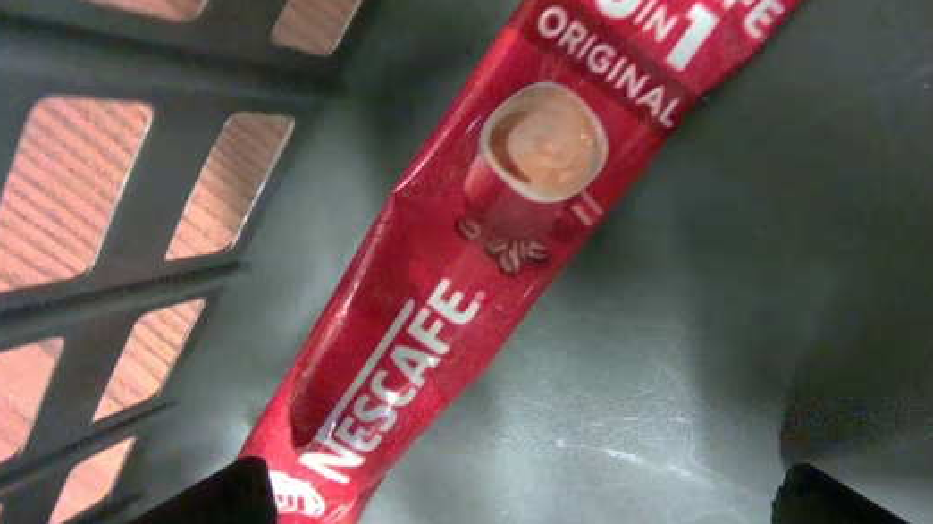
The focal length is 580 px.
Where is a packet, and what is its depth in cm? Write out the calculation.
Position in the image: (624, 38)
Edge pixels: (423, 148), (562, 266)
Size in the image = √((562 - 423)² + (266 - 148)²) = 182 px
Actual size ≈ 2.8 cm
Distance = focal length × actual size / size in the image = 580 × 2.8 / 182 = 8.9 cm
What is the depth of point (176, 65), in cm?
7.8
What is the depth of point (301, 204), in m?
0.110
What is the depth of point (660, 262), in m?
0.094
